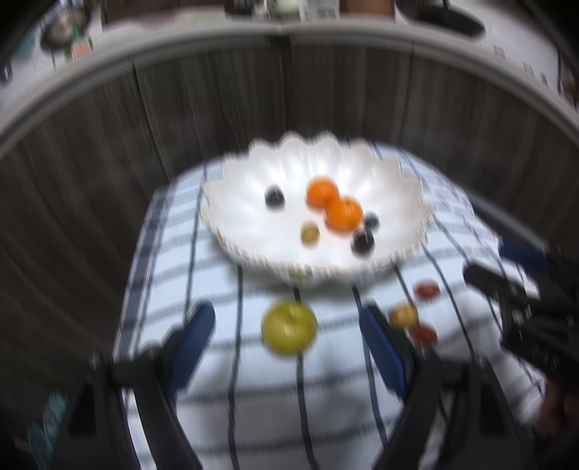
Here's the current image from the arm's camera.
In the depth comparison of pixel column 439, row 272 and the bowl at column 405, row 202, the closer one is pixel column 439, row 272.
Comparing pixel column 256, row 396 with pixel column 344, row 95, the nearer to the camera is pixel column 256, row 396.
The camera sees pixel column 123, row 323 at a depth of 19.9 cm.
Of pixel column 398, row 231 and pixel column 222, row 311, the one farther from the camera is pixel column 398, row 231.
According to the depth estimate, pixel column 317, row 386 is 16.4 cm from the camera.
